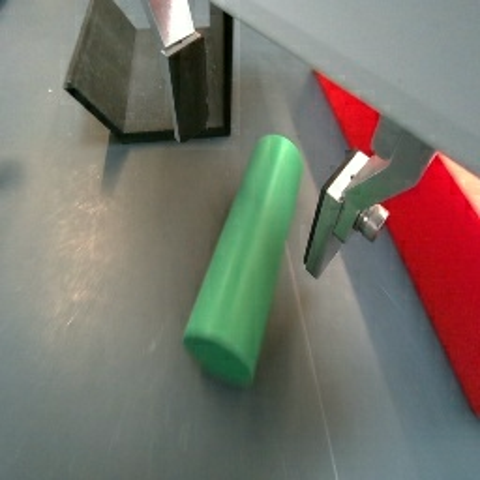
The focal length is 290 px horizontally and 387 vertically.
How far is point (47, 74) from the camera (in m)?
0.25
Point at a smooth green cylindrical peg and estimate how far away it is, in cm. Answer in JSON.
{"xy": [225, 329], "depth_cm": 11.4}
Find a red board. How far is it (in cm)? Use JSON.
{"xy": [434, 225], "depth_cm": 14.6}
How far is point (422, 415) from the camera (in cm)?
13.1
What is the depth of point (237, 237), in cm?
13.7
